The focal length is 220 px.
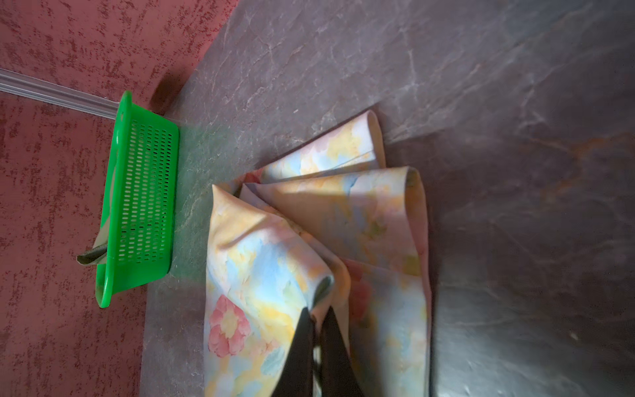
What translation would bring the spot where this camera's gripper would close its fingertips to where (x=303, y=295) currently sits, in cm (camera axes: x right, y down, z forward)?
(-0.4, -0.7, 0.7)

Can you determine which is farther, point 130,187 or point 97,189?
point 97,189

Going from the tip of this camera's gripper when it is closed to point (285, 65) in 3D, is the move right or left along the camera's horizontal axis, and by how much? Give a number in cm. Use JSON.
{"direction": "left", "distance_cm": 2.8}

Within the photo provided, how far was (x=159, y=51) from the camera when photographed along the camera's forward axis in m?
0.450

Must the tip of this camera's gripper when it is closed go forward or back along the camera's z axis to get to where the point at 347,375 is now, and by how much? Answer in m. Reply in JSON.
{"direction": "back", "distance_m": 0.034}

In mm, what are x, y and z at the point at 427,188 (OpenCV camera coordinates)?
(63, -3, 124)

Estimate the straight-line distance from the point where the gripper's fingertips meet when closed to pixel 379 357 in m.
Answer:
0.057

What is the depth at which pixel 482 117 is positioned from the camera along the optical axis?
0.357ft

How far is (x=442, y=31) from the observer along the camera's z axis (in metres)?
0.125

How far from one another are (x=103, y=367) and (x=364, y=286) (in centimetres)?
75.9

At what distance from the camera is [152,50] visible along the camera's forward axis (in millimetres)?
447

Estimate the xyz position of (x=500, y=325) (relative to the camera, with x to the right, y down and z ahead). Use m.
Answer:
(0.082, 0.054, 0.097)

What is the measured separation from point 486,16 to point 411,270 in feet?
0.411

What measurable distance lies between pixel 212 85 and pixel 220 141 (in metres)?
0.111

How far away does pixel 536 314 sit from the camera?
9.0 cm

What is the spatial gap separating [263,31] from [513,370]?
1.112 ft

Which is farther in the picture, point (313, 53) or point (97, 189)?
point (97, 189)

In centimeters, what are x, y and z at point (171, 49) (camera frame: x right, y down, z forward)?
(-28.4, -26.9, 44.5)

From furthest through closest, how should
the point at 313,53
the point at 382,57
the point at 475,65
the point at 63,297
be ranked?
the point at 63,297 > the point at 313,53 > the point at 382,57 > the point at 475,65

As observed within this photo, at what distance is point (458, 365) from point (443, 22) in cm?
16.8

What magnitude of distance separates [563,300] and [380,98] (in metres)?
0.127

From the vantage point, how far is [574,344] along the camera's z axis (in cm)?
8.3

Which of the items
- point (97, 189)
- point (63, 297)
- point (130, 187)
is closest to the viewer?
point (130, 187)

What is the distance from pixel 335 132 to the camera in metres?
0.153

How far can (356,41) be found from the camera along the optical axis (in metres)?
0.167

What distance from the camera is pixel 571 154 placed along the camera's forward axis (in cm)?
8.7

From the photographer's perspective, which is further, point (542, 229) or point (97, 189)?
point (97, 189)
